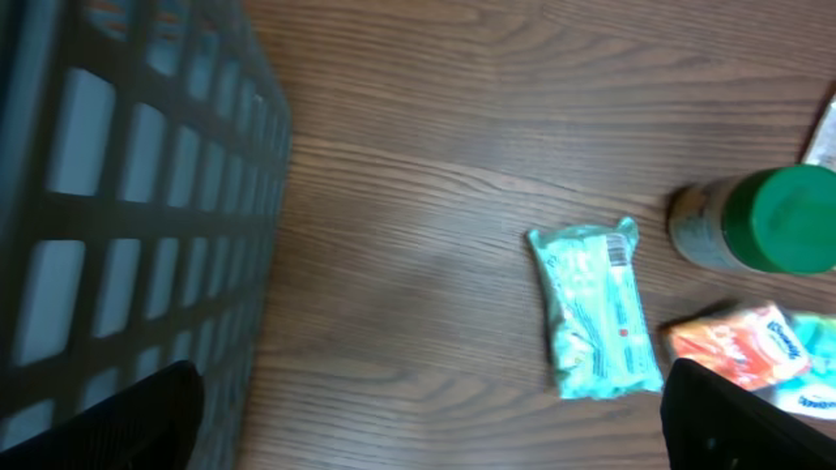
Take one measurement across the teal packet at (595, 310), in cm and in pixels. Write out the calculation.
True size ≈ 12.5 cm
Endpoints: (582, 226), (610, 397)
Apparent size = √((610 − 582)² + (397 − 226)²) = 173 px
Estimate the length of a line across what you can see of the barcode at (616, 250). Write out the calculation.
True size ≈ 2.4 cm
Endpoints: (615, 233), (618, 266)
Apparent size = √((618 − 615)² + (266 − 233)²) = 33 px
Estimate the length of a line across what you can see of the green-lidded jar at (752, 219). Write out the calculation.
True size ≈ 5.9 cm
Endpoints: (752, 174), (752, 269)
Apparent size = 269 − 174 = 95 px
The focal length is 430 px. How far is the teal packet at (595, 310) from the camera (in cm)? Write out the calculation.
Distance = focal length × true size ÷ apparent size = 430 × 12.5 ÷ 173 = 31.1 cm
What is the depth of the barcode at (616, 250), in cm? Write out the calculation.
Distance = focal length × true size ÷ apparent size = 430 × 2.4 ÷ 33 = 31.3 cm
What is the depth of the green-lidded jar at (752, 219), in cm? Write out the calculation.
Distance = focal length × true size ÷ apparent size = 430 × 5.9 ÷ 95 = 26.7 cm
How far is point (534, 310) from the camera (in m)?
0.33
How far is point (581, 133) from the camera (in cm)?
33.0
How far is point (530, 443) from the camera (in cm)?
32.6
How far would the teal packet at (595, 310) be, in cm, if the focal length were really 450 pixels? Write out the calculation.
Distance = focal length × true size ÷ apparent size = 450 × 12.5 ÷ 173 = 32.5 cm
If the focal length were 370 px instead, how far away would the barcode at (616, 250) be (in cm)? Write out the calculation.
Distance = focal length × true size ÷ apparent size = 370 × 2.4 ÷ 33 = 26.9 cm
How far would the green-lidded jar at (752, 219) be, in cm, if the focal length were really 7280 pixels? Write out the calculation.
Distance = focal length × true size ÷ apparent size = 7280 × 5.9 ÷ 95 = 452.1 cm
